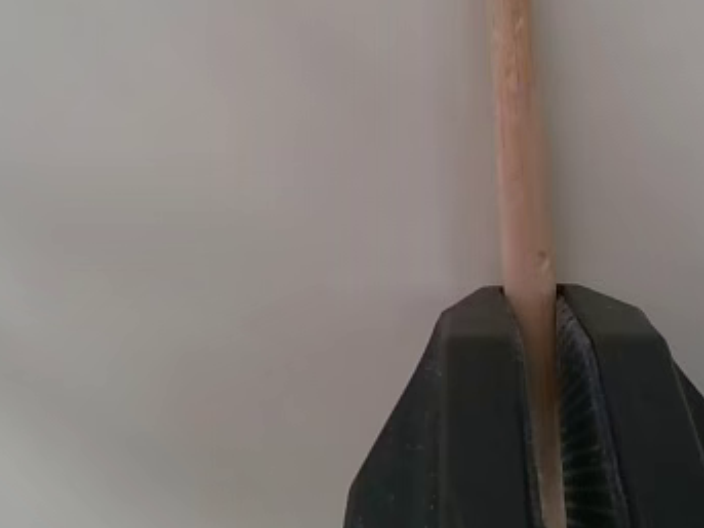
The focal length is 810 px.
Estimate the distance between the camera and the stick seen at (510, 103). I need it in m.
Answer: 0.096 meters
